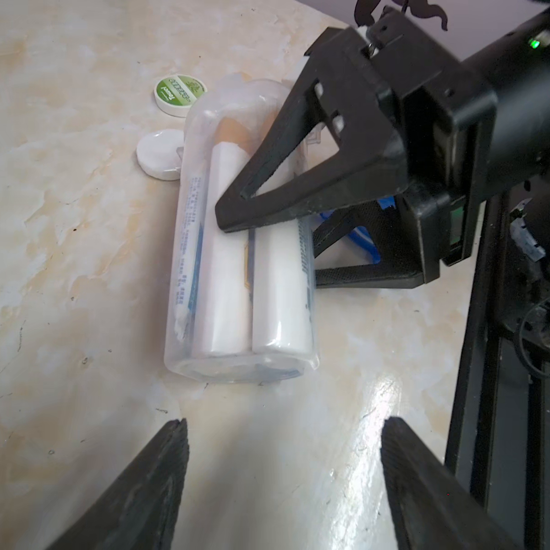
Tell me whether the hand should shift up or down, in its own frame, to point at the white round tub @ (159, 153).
up

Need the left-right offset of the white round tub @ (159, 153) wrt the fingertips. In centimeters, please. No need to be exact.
left 9 centimeters

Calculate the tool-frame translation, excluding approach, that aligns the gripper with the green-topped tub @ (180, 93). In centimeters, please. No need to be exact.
left 9 centimeters and up 9 centimeters

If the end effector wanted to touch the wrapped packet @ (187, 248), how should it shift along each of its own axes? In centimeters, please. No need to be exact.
left 4 centimeters, up 3 centimeters and forward 6 centimeters

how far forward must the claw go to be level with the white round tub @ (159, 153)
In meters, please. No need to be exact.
0.18 meters

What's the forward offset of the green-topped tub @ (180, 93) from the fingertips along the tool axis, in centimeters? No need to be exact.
25 centimeters

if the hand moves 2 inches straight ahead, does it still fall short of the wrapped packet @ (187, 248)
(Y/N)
Y

